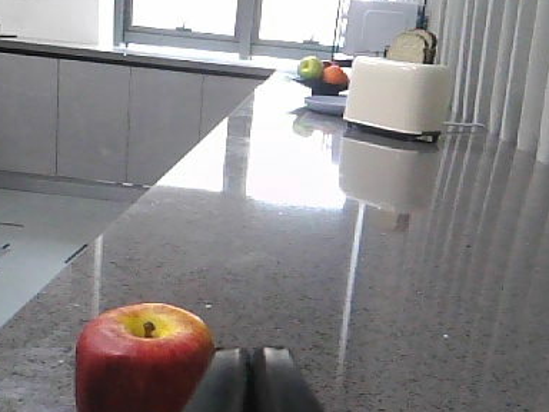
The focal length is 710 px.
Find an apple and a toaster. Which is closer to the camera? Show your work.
Apple: pixel (145, 352), depth ≈ 31.6 cm
Toaster: pixel (402, 97), depth ≈ 147.7 cm
Depths: 31.6 < 147.7
Closer to the camera: apple
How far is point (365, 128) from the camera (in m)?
1.594
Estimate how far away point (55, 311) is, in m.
0.499
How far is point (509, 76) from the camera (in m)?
1.644
